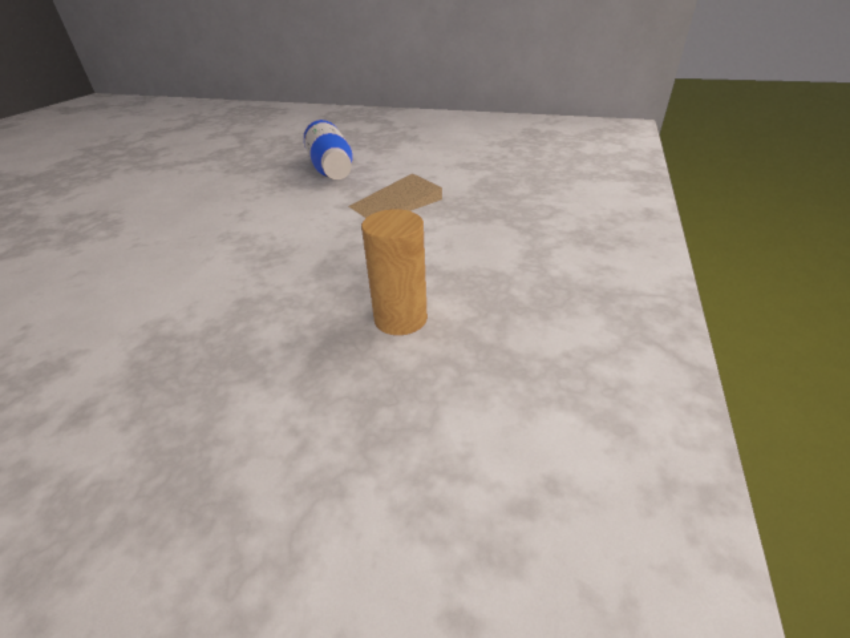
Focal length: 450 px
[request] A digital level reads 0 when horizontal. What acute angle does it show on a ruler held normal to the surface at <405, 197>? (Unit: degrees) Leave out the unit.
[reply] 81
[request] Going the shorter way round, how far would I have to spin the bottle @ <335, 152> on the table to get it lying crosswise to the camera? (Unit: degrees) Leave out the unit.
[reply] 70
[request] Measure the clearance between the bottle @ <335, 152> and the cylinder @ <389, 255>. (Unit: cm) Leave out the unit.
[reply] 22.9
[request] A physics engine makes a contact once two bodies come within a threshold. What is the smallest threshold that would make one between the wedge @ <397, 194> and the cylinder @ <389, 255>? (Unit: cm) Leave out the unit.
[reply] 12.8
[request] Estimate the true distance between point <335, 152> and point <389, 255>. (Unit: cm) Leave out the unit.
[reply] 26.6
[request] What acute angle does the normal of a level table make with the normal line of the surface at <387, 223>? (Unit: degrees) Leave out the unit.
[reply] 0
